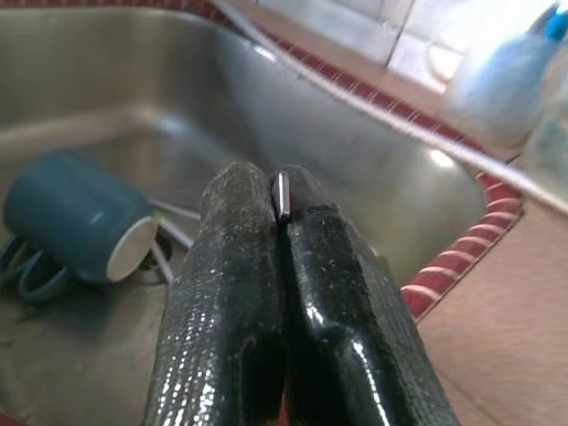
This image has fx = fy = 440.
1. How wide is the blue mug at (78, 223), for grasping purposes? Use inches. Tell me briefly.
The span of the blue mug at (78, 223) from edge to edge is 4.3 inches.
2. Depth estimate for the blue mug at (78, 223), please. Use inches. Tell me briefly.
The blue mug at (78, 223) is at a depth of 12.7 inches.
